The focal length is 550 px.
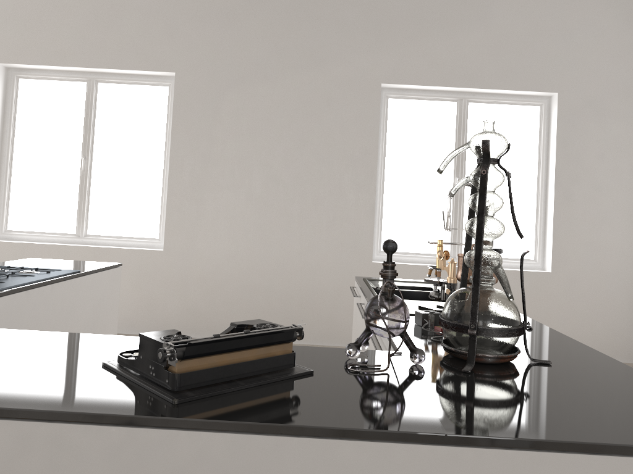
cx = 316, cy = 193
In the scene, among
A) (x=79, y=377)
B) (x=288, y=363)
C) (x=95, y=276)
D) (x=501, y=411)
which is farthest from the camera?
(x=95, y=276)

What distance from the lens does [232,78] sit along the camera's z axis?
5.42 m

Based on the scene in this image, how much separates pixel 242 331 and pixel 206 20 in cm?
472

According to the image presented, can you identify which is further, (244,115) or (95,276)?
(244,115)

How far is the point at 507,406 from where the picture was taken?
1101mm

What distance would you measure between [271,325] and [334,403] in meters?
0.31

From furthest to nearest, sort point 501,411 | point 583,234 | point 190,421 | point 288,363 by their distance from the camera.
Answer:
point 583,234, point 288,363, point 501,411, point 190,421

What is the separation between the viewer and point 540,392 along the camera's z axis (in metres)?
1.20

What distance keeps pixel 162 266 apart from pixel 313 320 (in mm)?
1558

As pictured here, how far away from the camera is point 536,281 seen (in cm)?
532

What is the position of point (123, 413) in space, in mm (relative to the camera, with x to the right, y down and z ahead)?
(-337, 384, 953)

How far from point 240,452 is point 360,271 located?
445 centimetres

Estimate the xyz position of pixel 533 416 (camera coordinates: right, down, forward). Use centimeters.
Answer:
(42, 43, 105)

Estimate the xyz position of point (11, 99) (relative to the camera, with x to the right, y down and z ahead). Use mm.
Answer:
(-3120, -966, 5589)

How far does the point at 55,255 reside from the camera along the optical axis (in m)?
5.36

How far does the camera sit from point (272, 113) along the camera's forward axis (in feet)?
17.7

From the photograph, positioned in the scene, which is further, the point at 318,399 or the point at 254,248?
the point at 254,248

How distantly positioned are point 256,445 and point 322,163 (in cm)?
451

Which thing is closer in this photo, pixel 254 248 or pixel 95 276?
pixel 95 276

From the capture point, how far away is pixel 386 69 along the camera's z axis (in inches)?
213

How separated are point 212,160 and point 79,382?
4386 mm

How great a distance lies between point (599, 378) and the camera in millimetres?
1353

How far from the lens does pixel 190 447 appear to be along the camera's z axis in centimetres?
94
